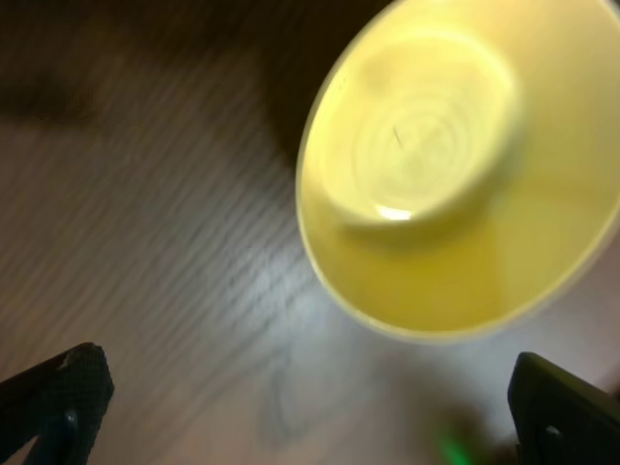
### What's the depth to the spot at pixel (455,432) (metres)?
It's roughly 0.250 metres from the lens.

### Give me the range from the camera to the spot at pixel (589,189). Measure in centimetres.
It's about 15.5 centimetres away.

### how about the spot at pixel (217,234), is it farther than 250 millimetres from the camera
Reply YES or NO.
NO

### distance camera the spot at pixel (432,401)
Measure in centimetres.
I'd estimate 23.5 centimetres.

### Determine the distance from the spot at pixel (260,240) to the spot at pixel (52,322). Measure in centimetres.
9.1 centimetres or so.

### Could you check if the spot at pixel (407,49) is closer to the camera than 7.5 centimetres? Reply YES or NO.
NO

